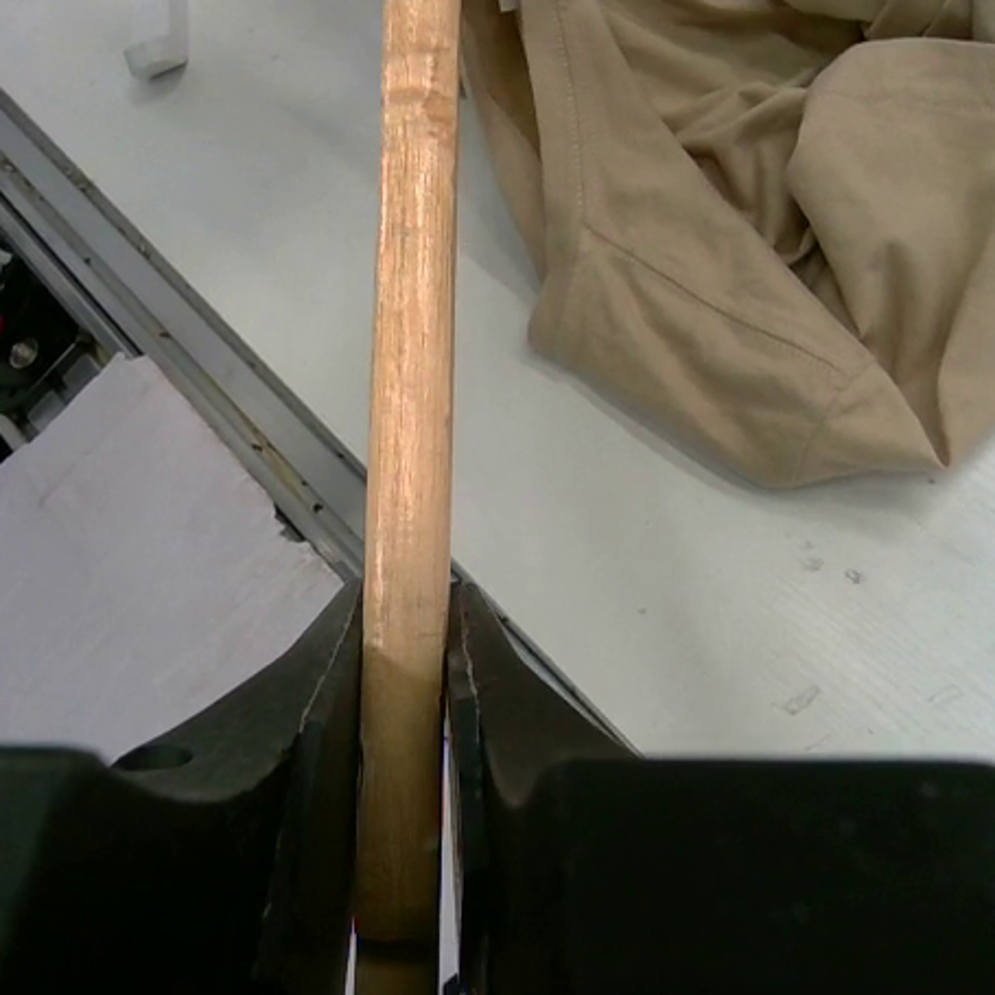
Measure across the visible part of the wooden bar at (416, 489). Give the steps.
Actual span ≈ 1.1 cm
Endpoints: (368, 488), (452, 490)
Span in the image = sqrt((452 - 368)^2 + (490 - 488)^2) = 84 px
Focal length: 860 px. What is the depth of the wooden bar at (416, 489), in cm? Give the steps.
Depth = focal length * actual span / span in the image = 860 * 1.1 / 84 = 11.3 cm
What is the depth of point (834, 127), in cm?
31.7
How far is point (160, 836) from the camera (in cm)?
4.5
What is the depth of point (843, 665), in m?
0.320
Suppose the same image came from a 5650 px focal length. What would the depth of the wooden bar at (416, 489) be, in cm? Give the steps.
Depth = focal length * actual span / span in the image = 5650 * 1.1 / 84 = 74.0 cm
